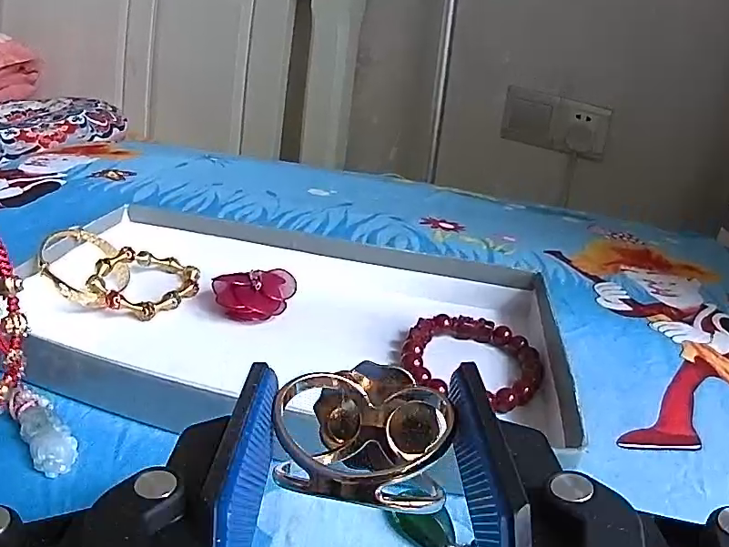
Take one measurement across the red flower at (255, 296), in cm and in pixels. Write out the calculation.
Real span ≈ 4.4 cm
Opposite edges: (216, 301), (295, 291)
Span in the image = √((295 − 216)² + (301 − 291)²) = 80 px
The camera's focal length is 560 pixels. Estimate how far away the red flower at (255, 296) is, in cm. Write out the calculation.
Depth = focal length × real span ÷ span in the image = 560 × 4.4 ÷ 80 = 30.8 cm
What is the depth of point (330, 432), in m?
0.12
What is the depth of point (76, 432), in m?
0.21
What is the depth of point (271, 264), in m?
0.36
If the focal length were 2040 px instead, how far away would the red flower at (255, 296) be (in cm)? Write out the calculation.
Depth = focal length × real span ÷ span in the image = 2040 × 4.4 ÷ 80 = 112.2 cm
